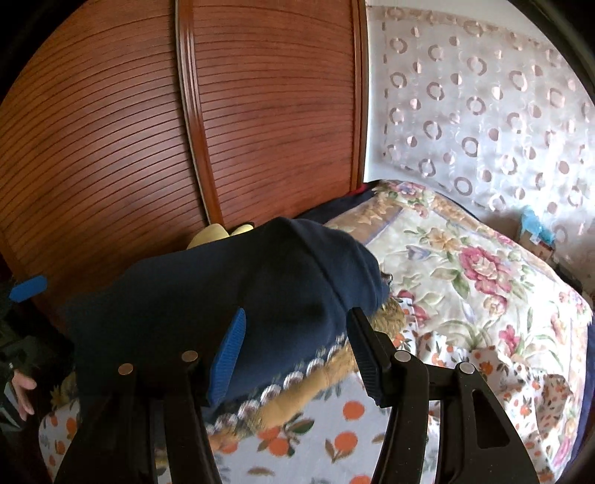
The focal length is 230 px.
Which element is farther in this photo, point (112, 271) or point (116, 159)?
point (112, 271)

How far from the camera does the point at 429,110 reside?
734 mm

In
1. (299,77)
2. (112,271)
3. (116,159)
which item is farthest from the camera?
(299,77)

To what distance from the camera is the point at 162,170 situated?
1.546 ft

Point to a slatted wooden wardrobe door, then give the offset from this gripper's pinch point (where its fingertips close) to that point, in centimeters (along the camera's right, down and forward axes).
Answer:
(260, 112), offset (-10.1, -44.6, 43.7)

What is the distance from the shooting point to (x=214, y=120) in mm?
495

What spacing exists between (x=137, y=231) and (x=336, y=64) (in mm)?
863

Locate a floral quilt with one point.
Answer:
[465, 261]

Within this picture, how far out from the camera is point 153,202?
0.494 metres

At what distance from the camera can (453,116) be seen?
67.8cm

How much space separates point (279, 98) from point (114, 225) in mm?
583

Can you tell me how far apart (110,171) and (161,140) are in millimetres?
145

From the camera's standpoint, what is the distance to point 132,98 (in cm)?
32.4

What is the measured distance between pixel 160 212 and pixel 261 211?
1.121 feet

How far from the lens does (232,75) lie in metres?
0.451

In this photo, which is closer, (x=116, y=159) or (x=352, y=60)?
(x=116, y=159)

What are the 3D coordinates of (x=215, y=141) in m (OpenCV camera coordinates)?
(-0.210, -0.297, 0.528)

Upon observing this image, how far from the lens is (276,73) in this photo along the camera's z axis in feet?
1.710

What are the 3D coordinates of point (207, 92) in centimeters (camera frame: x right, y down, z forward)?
(-22.0, -40.3, 43.9)
